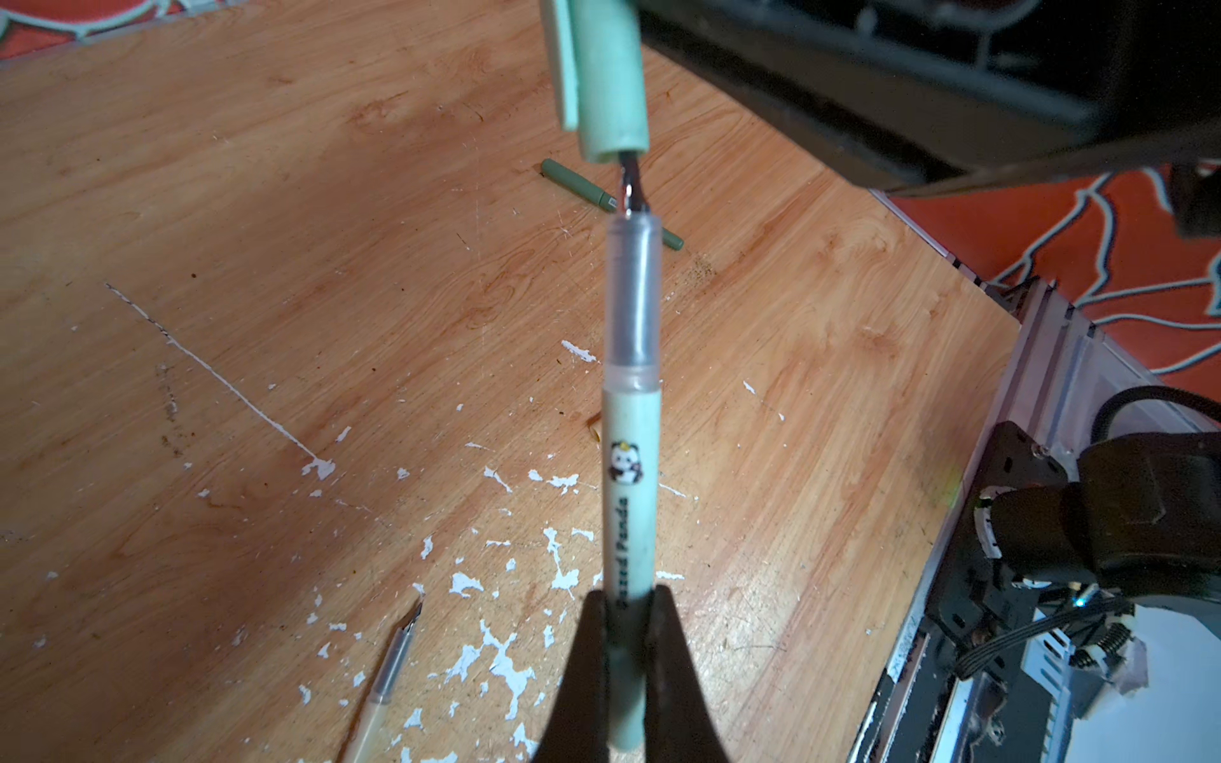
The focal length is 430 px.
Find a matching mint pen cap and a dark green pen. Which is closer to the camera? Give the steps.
Matching mint pen cap: at (591, 30), depth: about 7.1 cm
Dark green pen: at (557, 173), depth: about 37.3 cm
Compare the depths: 7.1 < 37.3
Answer: matching mint pen cap
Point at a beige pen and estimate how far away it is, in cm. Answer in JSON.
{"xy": [392, 663], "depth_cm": 22.4}
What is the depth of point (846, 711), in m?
0.275
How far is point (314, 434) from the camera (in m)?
0.263
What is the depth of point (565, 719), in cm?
6.2
